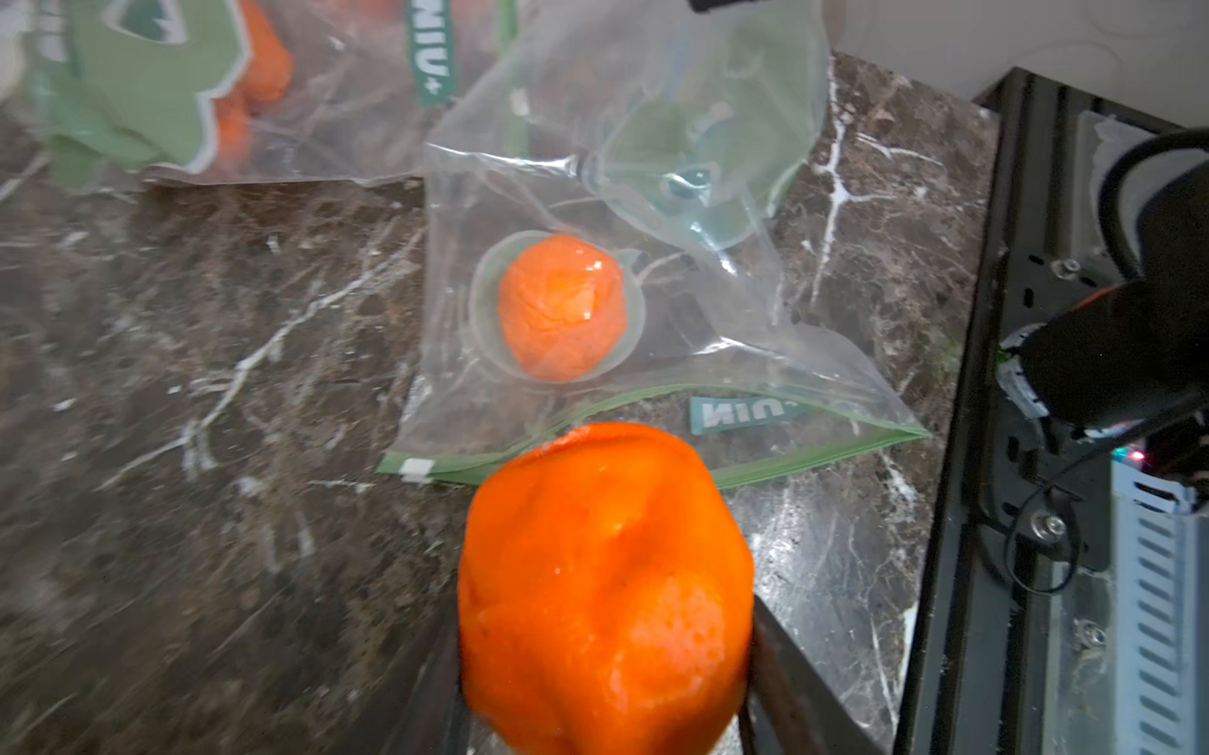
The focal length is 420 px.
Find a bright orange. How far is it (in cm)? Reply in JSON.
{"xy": [606, 577], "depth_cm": 7.6}
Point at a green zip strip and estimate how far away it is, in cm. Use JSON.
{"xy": [472, 467], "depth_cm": 22.6}
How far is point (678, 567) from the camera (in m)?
0.077
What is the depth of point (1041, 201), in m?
0.332
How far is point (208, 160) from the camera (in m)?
0.255
